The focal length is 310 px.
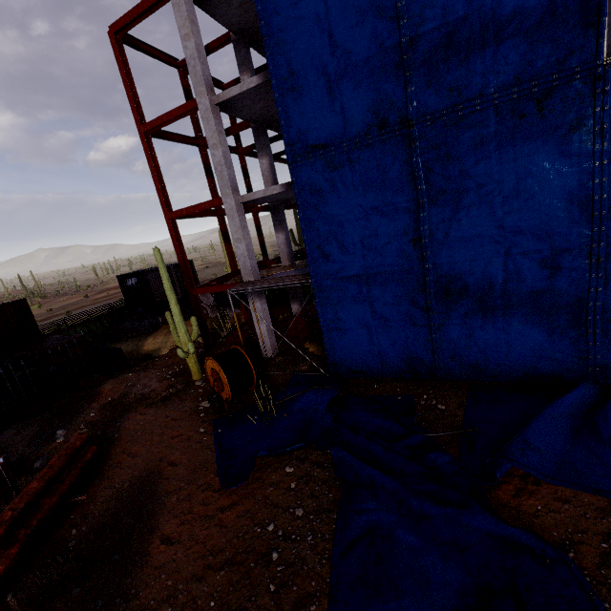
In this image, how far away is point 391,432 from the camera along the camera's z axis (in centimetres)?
841

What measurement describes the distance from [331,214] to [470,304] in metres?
5.19

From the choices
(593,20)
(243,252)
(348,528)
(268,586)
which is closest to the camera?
(268,586)

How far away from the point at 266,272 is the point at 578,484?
1358cm

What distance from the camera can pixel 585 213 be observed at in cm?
763

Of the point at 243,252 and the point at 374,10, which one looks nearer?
the point at 374,10

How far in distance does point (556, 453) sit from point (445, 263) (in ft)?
17.6

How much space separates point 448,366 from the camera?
10203 millimetres

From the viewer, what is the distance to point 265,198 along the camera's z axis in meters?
13.9

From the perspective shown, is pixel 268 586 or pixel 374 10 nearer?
pixel 268 586

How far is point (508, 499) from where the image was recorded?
19.9 feet

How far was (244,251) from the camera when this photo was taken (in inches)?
554

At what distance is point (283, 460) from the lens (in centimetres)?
835

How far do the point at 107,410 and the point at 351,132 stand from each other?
47.8ft

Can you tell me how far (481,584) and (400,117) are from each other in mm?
10335

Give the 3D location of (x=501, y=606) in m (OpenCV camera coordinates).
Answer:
(2.89, 4.44, 4.51)

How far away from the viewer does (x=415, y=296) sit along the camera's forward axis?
9922 millimetres

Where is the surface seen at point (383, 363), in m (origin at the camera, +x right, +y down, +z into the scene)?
(2.83, 2.10, 11.12)

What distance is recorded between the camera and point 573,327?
8.48 m

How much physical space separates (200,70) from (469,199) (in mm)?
11538

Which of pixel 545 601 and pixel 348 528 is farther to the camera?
pixel 348 528

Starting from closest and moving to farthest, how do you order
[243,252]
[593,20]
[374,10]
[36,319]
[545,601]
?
[545,601] < [593,20] < [374,10] < [243,252] < [36,319]

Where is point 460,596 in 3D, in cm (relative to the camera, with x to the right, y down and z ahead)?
(238, 446, 469)
